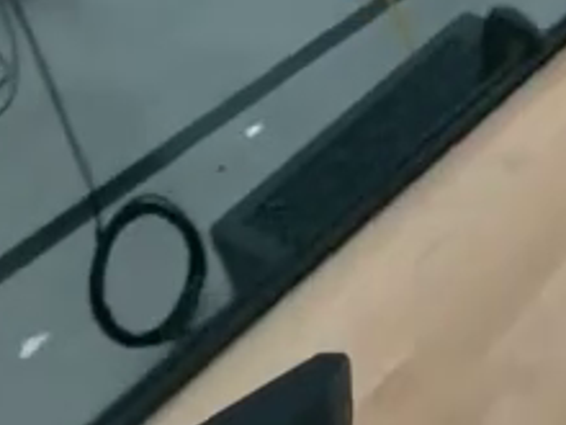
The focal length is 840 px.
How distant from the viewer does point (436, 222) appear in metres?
0.710

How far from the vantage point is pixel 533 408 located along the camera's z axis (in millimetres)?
566

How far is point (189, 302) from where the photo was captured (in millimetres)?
1701

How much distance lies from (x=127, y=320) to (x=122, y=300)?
59mm

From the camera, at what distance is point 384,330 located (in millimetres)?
642

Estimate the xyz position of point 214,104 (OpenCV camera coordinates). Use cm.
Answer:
(-15.7, -27.3, 225.1)

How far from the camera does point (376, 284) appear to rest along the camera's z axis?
0.677 m

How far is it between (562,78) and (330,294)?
0.342 meters

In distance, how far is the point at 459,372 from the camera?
601 millimetres

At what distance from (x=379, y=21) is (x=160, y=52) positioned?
23.65 inches

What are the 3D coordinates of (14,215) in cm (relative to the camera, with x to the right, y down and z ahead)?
(-58.1, 1.0, 209.2)

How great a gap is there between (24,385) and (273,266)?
1.185m

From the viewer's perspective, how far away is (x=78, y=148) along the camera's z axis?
2.214 meters

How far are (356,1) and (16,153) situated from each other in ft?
3.244

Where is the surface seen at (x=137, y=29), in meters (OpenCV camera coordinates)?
(-0.384, -0.510, 2.542)

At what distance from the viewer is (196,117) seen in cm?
222.9

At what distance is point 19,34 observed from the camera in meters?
2.611
